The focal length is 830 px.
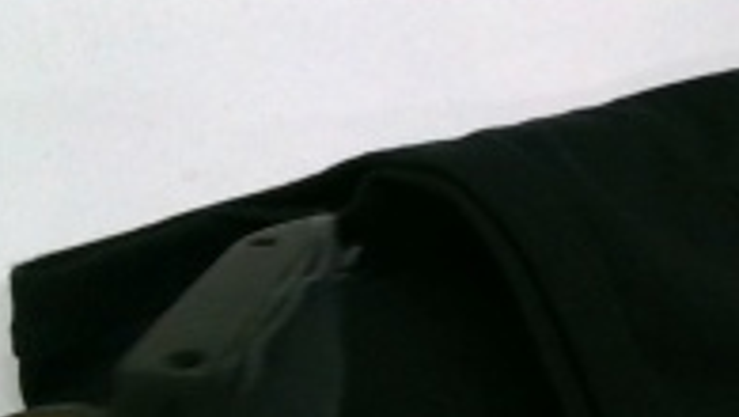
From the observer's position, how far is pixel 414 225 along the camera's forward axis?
0.19 metres

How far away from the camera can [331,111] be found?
9.11 inches

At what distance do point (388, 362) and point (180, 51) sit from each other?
105 millimetres

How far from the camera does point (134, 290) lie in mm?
187

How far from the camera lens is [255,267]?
3.64 inches

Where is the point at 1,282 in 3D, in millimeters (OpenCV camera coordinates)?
(-77, 17, 195)

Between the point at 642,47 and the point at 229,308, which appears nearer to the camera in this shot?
the point at 229,308

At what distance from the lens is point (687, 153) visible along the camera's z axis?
0.703 ft

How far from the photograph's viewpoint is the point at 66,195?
0.684 ft

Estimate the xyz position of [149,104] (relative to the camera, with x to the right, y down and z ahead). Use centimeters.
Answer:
(-5.4, -2.6, 22.7)

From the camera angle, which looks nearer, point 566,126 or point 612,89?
point 566,126

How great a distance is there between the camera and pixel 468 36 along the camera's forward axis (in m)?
0.25

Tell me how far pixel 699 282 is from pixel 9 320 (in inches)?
6.02

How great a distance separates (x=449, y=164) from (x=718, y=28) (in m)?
0.14

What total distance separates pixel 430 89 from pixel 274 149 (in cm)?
4.9

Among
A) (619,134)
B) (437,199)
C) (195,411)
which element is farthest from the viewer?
(619,134)

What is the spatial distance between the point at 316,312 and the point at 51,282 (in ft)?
0.37

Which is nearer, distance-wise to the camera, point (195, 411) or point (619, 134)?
point (195, 411)

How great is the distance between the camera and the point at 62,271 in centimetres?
18.9

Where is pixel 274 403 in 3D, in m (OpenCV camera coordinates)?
(-0.009, 0.019, 0.081)

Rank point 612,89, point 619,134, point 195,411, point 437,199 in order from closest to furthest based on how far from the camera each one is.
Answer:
point 195,411 → point 437,199 → point 619,134 → point 612,89

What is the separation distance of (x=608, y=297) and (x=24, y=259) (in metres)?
0.13

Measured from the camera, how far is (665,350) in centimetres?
18.6
